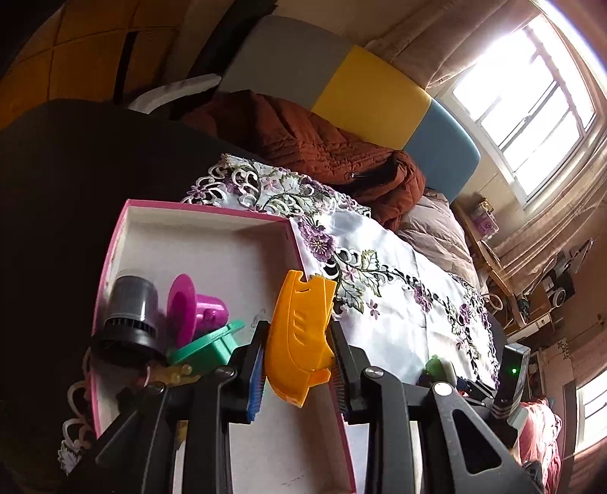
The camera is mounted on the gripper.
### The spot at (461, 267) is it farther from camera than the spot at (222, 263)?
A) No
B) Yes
B

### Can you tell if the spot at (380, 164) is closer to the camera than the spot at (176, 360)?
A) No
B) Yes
A

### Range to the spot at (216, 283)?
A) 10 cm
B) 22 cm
B

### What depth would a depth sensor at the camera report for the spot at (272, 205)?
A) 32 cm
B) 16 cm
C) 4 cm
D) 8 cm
A

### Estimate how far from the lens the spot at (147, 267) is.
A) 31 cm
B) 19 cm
B

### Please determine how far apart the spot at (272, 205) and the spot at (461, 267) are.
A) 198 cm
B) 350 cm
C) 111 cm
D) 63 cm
D

